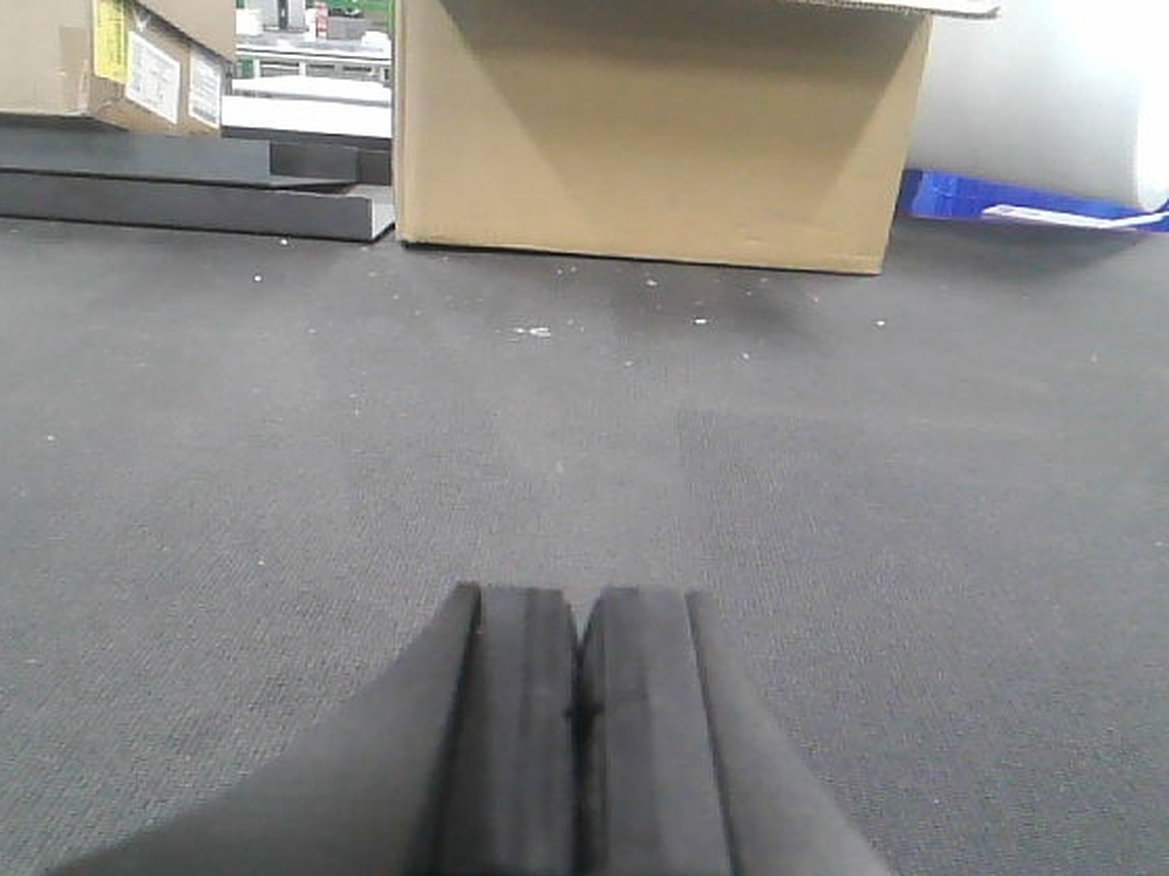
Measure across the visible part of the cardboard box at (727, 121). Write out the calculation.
Physical span ≈ 43.6 cm
Edge pixels: (397, 105), (909, 130)
Span in pixels = √((909 − 397)² + (130 − 105)²) = 513 px
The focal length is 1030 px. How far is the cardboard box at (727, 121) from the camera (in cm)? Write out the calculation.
Distance from the camera = focal length × physical span / span in pixels = 1030 × 43.6 / 513 = 87.5 cm
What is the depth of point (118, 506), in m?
0.438
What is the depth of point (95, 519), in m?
0.427
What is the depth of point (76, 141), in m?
0.883
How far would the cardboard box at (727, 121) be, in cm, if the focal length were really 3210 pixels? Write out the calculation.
Distance from the camera = focal length × physical span / span in pixels = 3210 × 43.6 / 513 = 272.8 cm
